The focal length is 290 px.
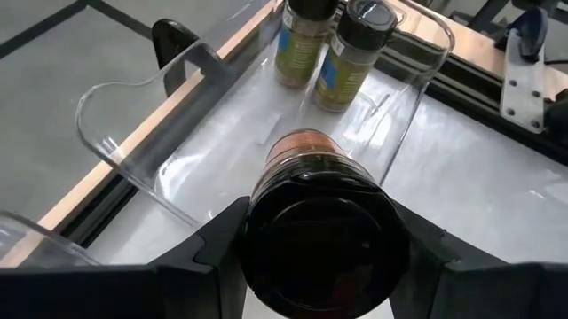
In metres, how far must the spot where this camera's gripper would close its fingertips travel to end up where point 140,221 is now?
0.177

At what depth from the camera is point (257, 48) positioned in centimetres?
33.2

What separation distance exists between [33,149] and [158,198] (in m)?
1.249

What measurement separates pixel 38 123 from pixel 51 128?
0.053m

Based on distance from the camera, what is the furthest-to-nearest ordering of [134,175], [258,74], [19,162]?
[19,162] → [258,74] → [134,175]

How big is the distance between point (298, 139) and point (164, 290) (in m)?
0.090

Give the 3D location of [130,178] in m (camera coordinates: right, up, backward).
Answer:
(-0.130, -0.014, -0.238)

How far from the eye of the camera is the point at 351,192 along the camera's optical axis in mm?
77

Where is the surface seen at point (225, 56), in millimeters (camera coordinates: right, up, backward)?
(-63, 112, -303)

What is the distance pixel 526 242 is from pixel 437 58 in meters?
0.232

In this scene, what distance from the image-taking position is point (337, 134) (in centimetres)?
30.2

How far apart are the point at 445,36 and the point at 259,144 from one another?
12.61 inches

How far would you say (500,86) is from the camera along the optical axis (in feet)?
1.175

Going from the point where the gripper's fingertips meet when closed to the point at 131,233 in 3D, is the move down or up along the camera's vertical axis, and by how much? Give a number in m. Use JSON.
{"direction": "down", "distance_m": 0.037}

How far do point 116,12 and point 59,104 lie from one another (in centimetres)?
63.8

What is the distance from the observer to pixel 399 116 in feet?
1.080

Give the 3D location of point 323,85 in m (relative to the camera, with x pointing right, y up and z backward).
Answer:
(0.038, 0.077, -0.288)

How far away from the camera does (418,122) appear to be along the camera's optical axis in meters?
0.330

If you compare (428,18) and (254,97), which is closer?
(254,97)

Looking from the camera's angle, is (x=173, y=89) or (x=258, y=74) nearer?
(x=173, y=89)

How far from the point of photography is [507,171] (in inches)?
12.51

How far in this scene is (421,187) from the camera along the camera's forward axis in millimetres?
290

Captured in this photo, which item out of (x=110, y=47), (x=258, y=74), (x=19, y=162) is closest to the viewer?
(x=258, y=74)

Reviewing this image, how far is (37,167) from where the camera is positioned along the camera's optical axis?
1.089 metres

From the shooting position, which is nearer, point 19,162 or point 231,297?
point 231,297

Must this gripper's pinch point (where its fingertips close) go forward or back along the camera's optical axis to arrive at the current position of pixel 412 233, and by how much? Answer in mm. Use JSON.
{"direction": "back", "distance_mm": 34}

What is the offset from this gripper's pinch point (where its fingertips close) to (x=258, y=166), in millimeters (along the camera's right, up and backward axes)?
(-36, 15, -160)
